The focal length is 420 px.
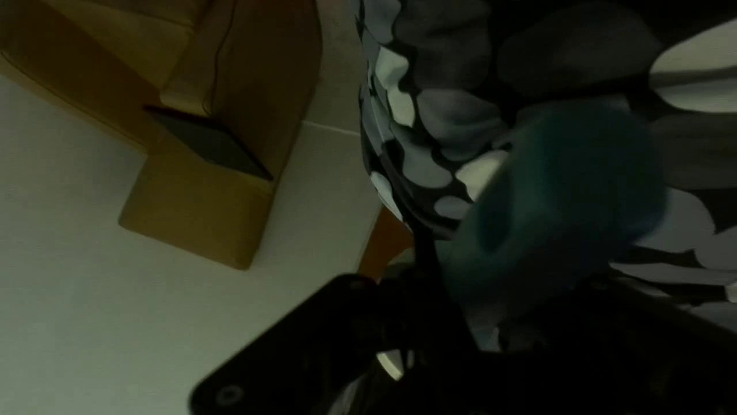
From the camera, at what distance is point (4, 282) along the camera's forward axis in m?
1.539

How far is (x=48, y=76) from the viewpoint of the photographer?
3.708ft

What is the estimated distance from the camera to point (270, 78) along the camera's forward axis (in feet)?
3.865

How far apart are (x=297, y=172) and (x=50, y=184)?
931mm

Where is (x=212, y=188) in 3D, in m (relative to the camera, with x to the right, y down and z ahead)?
(-0.588, -0.075, 1.565)

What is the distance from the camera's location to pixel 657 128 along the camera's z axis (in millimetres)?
243

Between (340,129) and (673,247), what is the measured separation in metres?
1.581

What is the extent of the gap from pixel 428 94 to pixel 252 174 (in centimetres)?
102.1

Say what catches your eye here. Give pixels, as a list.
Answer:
- brush [552, 212]

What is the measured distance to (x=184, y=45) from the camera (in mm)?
1011

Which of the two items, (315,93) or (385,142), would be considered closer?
(385,142)

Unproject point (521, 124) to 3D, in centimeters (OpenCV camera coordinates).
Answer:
(10.3, -5.7, 28.9)

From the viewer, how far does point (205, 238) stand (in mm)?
1527

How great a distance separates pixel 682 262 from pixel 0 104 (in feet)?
6.096

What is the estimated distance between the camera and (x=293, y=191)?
173.8 centimetres

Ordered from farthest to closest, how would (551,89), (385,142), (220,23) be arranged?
(220,23), (385,142), (551,89)

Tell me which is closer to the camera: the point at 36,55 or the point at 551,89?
the point at 551,89

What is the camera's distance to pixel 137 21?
0.980 m
